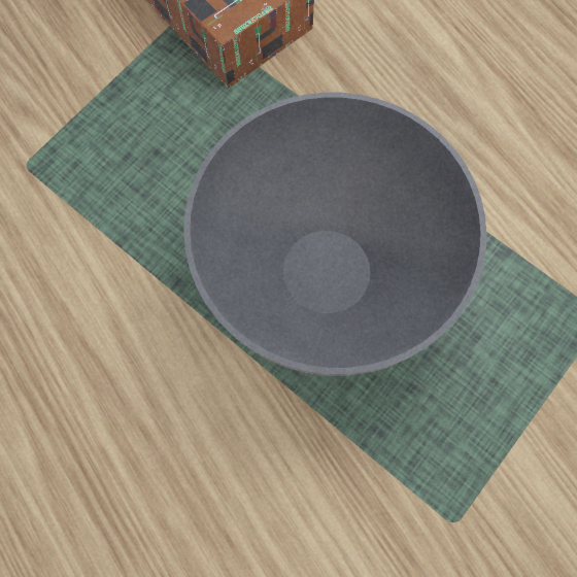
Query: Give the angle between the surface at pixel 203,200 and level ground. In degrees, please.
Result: 79
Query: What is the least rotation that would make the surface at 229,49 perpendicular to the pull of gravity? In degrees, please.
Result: 90
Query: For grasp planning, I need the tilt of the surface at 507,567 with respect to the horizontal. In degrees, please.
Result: 0
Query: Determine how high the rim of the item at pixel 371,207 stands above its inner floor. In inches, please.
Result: 4.2
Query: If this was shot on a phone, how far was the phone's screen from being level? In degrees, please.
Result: 17
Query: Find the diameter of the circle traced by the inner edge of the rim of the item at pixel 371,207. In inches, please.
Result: 8.0
